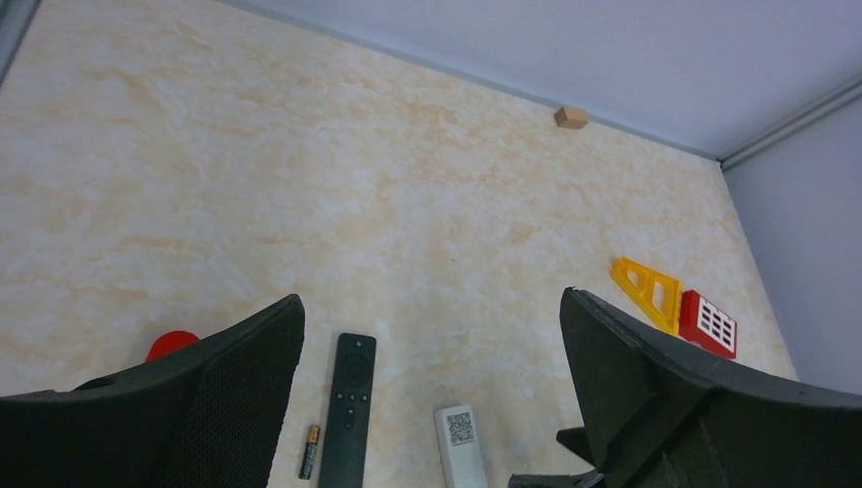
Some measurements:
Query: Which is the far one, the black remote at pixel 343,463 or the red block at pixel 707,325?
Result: the red block
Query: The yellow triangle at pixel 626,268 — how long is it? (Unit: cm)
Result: 12.0 cm
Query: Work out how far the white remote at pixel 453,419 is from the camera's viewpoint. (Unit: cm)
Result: 43.6 cm
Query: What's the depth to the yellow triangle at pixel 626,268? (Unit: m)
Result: 0.640 m
